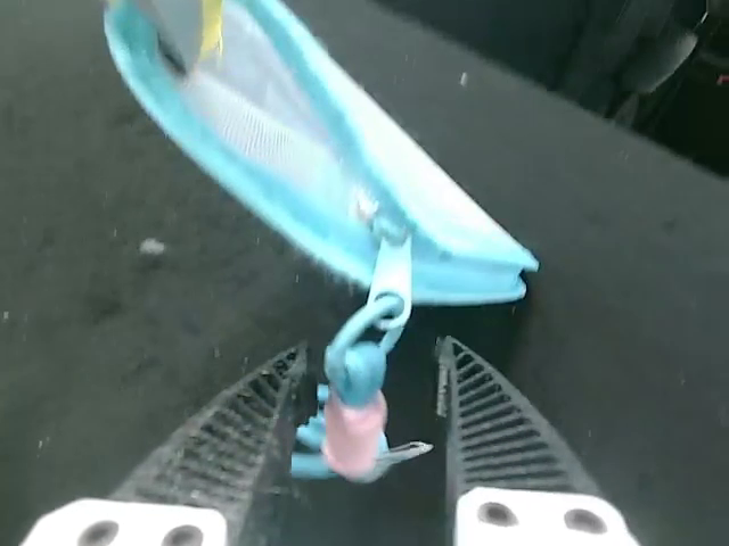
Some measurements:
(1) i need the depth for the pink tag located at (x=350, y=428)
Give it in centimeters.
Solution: 12.5
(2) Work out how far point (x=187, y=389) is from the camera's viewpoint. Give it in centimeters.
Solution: 22.2
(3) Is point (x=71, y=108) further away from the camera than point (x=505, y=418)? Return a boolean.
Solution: true
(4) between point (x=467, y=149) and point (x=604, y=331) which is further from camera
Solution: point (x=467, y=149)
